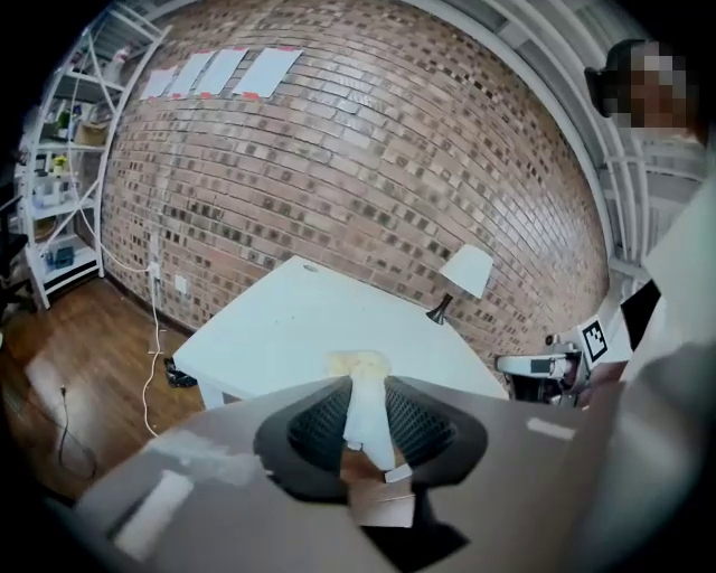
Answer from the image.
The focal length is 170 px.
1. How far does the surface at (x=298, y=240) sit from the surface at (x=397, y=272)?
About 46.3 centimetres.
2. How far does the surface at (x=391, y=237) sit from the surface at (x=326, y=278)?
About 32.7 centimetres.
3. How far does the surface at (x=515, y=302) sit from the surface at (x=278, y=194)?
About 148.5 centimetres.
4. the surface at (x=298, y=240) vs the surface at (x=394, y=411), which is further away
The surface at (x=298, y=240) is further.
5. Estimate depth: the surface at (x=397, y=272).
The surface at (x=397, y=272) sits about 76.7 centimetres away.
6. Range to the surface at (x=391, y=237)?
Its depth is about 70.2 centimetres.
